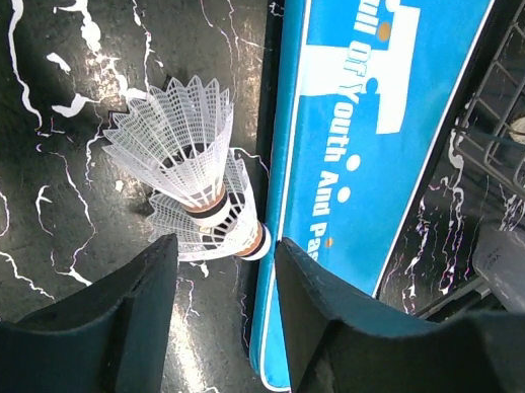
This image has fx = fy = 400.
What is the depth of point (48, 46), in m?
0.174
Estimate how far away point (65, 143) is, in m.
0.192
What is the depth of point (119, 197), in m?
0.216
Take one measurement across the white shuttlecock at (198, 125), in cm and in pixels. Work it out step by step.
Real span ≈ 5.7 cm
Edge pixels: (154, 187), (225, 90)
Span in the image = √((225 − 154)² + (187 − 90)²) = 120 px
